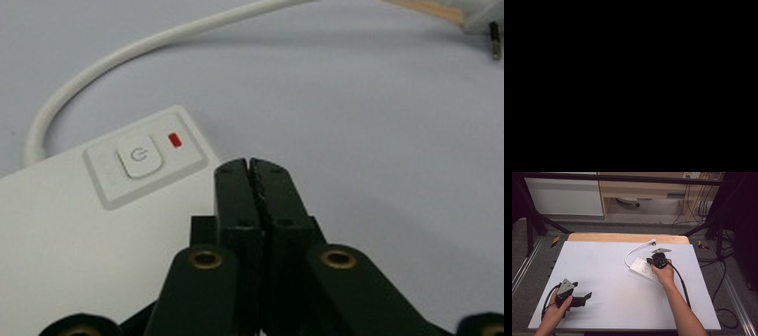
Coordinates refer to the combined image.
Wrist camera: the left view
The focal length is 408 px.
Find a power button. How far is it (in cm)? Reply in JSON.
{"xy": [137, 162], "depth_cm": 14.1}
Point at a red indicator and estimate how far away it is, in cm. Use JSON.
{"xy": [175, 140], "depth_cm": 14.6}
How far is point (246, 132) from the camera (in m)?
0.18
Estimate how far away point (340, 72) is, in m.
0.20
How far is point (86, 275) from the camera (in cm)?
12.1
